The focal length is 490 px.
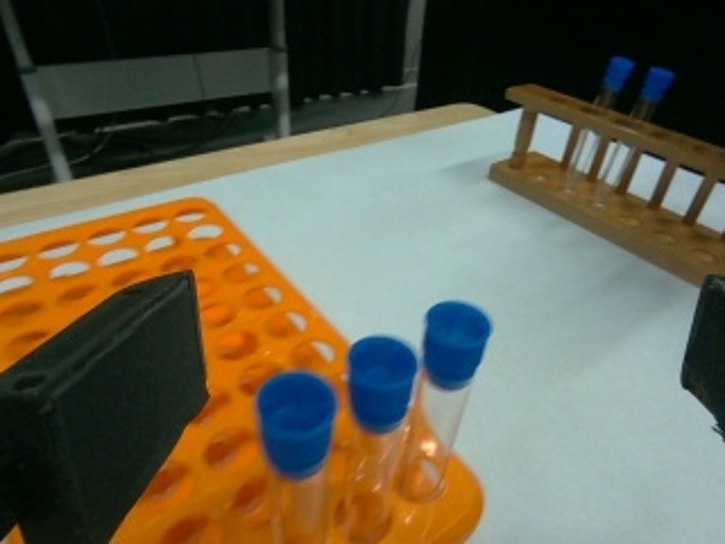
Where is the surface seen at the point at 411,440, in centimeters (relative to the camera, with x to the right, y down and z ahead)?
(1.4, 4.8, 14.0)

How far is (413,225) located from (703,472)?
9.62 inches

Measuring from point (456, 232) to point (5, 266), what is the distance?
284mm

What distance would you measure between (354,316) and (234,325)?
96 millimetres

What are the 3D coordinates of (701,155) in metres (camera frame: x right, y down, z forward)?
(0.229, -0.079, 0.315)

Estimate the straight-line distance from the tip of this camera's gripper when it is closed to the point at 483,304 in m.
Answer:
0.209

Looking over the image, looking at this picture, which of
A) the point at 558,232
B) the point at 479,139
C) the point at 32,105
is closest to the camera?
the point at 558,232

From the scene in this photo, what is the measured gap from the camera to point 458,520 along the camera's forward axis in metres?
0.152

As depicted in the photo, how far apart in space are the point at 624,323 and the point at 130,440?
0.307 meters

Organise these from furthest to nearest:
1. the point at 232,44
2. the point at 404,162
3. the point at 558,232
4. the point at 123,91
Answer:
the point at 232,44 → the point at 123,91 → the point at 404,162 → the point at 558,232

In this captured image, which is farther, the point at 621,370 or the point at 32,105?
the point at 32,105

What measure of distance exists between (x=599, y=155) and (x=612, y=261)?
11.4 centimetres

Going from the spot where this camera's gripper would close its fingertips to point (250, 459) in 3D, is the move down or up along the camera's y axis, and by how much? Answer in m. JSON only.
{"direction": "down", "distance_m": 0.055}

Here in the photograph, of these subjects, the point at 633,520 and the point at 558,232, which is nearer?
the point at 633,520

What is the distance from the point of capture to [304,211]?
396 millimetres

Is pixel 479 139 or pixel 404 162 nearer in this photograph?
pixel 404 162

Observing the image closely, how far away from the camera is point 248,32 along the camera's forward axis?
6.882ft

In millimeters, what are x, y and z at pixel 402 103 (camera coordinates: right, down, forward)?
(210, -884, 2571)

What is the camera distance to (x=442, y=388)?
0.125 metres

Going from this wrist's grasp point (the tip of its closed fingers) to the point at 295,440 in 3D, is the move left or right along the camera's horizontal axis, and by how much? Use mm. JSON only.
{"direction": "left", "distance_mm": 30}

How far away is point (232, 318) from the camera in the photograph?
225mm

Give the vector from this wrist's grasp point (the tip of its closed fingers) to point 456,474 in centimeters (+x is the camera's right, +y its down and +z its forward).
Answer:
(1.4, 6.0, 5.0)

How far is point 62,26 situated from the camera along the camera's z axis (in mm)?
1651

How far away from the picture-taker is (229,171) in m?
0.492

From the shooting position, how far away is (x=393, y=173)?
1.508 ft

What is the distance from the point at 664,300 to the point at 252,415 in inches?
11.35

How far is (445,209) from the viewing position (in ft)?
1.344
